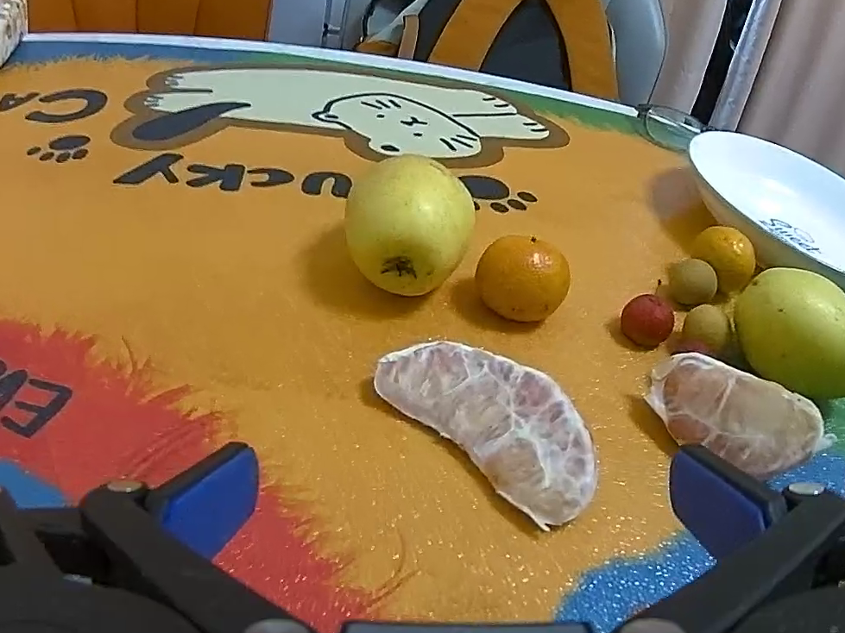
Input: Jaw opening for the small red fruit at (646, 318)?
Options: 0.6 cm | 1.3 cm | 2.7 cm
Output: 2.7 cm
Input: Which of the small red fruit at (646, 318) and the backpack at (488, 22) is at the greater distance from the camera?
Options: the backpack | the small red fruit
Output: the backpack
